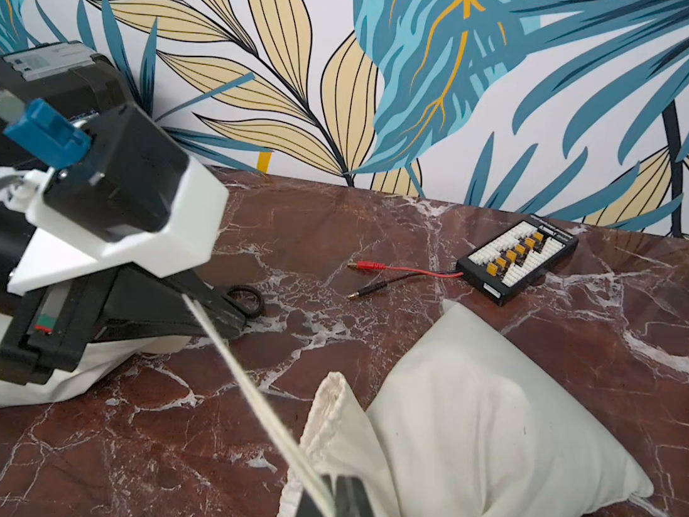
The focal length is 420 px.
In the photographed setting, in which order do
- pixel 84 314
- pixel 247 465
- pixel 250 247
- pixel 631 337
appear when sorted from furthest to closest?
pixel 250 247, pixel 631 337, pixel 247 465, pixel 84 314

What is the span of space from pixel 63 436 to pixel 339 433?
0.271m

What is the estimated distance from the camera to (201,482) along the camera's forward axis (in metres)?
0.344

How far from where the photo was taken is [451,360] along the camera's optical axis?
33.0 centimetres

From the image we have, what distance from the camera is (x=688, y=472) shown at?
346 mm

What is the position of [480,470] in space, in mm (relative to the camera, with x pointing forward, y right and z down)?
(277, 87, 128)

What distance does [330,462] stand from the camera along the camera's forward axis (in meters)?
0.269

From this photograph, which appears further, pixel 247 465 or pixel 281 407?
pixel 281 407

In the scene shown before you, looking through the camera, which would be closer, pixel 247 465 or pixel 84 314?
pixel 84 314

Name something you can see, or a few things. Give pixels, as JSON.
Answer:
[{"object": "drawstring", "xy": [255, 401]}]

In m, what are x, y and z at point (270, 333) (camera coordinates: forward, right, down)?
(0.451, -0.080, 0.075)

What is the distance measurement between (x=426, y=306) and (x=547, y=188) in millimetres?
258

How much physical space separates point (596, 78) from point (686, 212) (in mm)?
213

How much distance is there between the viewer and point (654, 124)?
1.668 ft

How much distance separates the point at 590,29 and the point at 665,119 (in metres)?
0.137

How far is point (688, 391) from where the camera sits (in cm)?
39.7

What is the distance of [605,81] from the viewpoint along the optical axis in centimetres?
49.7

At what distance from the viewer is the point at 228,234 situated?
577 mm
